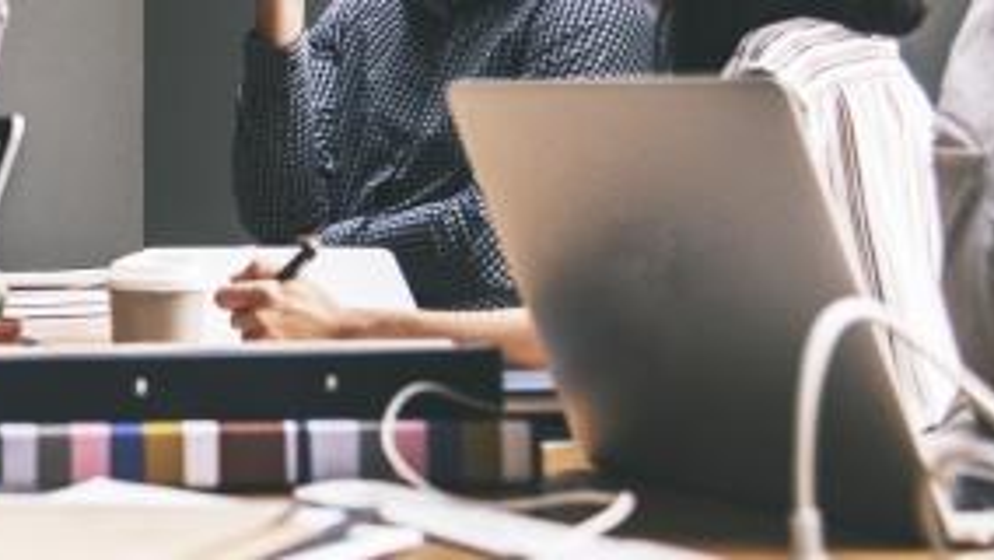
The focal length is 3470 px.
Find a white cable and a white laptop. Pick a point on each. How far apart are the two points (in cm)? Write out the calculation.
White cable: at (519, 505), depth ≈ 180.2 cm
White laptop: at (705, 299), depth ≈ 171.4 cm
Offset across the image ≈ 13.3 cm
Depth offset = 180.2 − 171.4 = 8.8 cm
Total distance = √(offset across the image² + depth offset²) = √(13.3² + 8.8²) = 15.9 cm
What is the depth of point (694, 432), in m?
1.807
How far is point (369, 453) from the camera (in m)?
1.860
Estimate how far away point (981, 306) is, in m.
1.816
